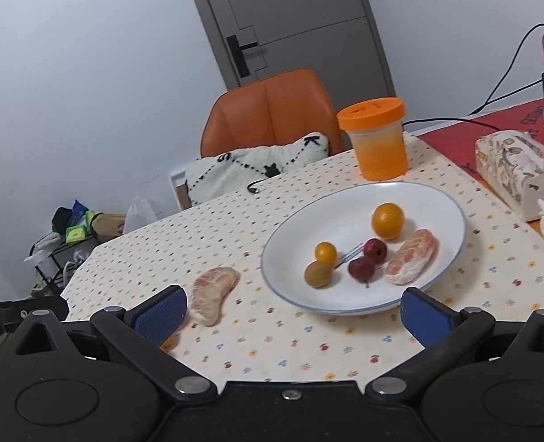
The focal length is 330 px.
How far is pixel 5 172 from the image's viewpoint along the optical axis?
1773 millimetres

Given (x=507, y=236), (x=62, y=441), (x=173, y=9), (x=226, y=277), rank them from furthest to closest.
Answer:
(x=173, y=9) > (x=226, y=277) > (x=507, y=236) > (x=62, y=441)

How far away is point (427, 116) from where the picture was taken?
1487 mm

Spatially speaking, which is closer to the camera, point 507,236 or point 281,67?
point 507,236

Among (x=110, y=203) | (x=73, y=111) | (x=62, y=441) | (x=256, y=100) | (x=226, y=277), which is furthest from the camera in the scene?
(x=110, y=203)

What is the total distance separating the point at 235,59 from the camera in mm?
1636

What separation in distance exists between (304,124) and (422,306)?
0.952 m

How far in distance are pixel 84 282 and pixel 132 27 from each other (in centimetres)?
157.6

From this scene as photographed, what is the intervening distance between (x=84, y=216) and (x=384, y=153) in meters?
1.939

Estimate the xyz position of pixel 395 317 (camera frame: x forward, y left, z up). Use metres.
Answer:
(0.267, -0.105, -0.084)

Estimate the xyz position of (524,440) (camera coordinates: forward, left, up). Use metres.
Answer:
(0.033, -0.040, -0.036)

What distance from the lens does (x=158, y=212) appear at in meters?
1.783

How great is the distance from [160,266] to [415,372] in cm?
49.0

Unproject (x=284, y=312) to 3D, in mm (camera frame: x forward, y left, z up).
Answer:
(325, -12, -91)

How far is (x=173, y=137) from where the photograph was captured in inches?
71.32

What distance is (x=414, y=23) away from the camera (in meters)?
1.188

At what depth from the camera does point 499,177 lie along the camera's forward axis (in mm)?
325

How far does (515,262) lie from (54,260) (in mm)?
2411

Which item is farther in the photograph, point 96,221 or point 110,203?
point 110,203

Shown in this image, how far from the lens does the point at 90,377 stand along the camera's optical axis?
5.5 centimetres

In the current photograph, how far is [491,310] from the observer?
0.738 feet

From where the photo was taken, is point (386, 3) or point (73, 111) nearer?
point (386, 3)

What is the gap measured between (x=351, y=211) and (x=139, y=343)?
35.5cm
